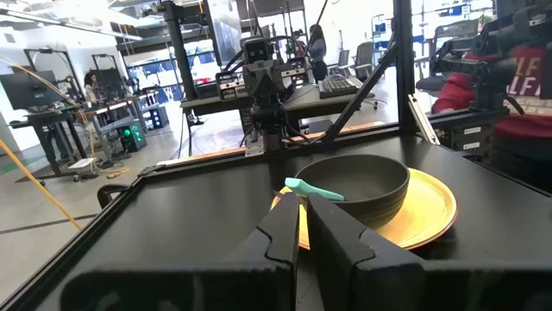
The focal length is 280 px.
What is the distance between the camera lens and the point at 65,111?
3.63 metres

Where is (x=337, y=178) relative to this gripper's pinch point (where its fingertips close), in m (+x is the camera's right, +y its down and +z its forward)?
(0.082, 0.012, 0.322)

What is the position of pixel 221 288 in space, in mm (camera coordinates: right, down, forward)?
(-7, 17, 35)

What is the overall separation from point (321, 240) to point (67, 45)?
5936mm

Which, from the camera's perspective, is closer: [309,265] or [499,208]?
[309,265]

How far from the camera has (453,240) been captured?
34.2 cm

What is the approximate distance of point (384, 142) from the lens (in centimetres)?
70.1

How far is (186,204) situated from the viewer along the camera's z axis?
1.898 feet

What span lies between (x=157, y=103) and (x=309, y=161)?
526.6cm

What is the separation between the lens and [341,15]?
15.182 feet

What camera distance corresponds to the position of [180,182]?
69.7 cm

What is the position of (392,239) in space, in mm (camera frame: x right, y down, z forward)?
(136, 97, 332)

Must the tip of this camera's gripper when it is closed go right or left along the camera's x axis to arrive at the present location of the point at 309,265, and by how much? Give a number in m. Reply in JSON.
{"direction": "right", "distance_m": 0.028}

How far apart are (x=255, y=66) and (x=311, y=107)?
543 millimetres

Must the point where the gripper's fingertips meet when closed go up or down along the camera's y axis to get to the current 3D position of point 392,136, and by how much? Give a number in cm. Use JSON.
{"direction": "up", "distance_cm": 7.8}

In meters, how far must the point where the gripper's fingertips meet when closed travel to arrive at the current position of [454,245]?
0.31

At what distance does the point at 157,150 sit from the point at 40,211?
1684mm

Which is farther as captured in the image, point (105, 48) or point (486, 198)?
point (105, 48)

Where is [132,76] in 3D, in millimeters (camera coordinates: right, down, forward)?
(-2630, -1473, 5002)

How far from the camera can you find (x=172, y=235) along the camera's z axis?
0.47 m

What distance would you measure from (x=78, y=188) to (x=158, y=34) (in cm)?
316.2

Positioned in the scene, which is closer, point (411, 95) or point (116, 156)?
point (411, 95)

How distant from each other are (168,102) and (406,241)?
5.69 metres

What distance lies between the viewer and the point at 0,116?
3617 millimetres

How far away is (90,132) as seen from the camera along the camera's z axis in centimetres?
395.7

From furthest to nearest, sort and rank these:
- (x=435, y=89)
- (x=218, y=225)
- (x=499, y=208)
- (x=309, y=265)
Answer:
(x=435, y=89) > (x=218, y=225) > (x=499, y=208) > (x=309, y=265)

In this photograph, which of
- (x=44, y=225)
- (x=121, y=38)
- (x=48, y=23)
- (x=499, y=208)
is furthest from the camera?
(x=121, y=38)
